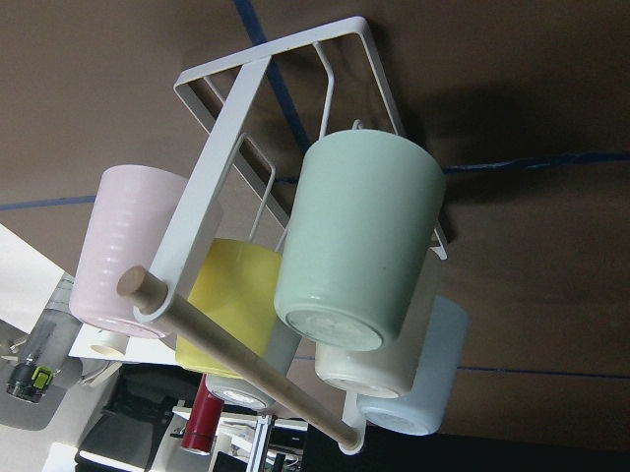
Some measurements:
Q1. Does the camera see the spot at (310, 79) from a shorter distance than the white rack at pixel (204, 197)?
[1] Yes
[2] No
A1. 2

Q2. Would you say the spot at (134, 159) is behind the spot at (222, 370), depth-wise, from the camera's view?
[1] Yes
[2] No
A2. 1

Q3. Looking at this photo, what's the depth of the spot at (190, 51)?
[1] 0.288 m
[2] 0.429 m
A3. 1

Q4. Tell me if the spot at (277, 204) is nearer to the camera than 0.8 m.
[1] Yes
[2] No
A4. 1

